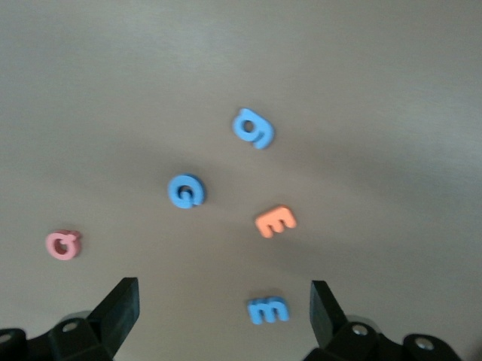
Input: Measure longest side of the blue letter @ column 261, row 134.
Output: around 0.035 m
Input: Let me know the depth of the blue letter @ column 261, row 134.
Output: About 0.245 m.
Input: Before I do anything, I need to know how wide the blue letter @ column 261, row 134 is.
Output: I'd estimate 0.023 m.
